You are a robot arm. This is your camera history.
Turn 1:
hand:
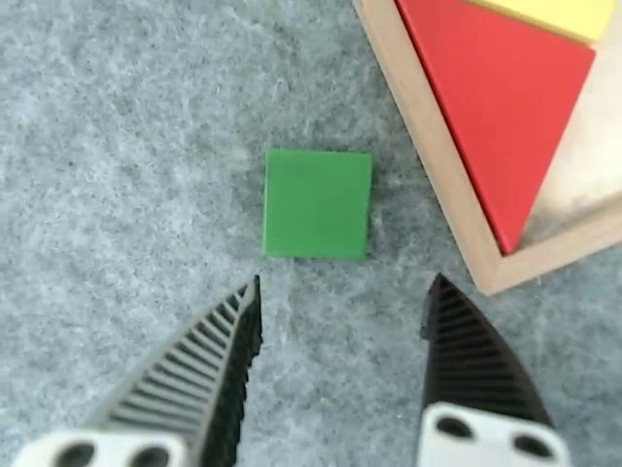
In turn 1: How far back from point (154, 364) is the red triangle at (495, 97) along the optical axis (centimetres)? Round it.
About 4 cm
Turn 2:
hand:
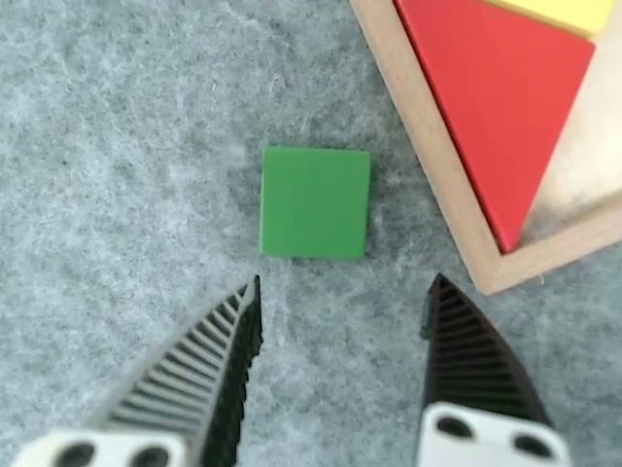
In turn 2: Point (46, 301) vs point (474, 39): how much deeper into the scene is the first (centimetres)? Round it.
About 2 cm
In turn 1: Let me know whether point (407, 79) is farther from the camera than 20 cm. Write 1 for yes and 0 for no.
0
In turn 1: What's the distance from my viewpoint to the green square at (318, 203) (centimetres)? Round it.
About 13 cm
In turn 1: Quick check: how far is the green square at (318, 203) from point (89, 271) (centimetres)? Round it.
About 8 cm
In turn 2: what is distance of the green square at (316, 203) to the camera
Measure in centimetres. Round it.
About 13 cm
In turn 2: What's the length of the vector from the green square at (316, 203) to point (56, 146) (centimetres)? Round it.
About 9 cm
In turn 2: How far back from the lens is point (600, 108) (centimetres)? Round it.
About 13 cm
